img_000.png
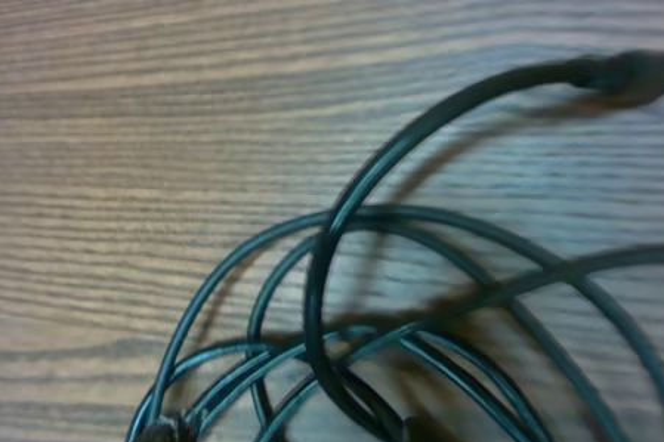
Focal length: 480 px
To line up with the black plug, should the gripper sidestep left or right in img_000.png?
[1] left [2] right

[2]

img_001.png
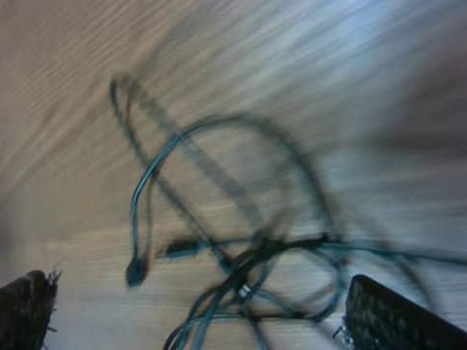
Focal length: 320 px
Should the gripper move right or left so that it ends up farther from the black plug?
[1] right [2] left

[1]

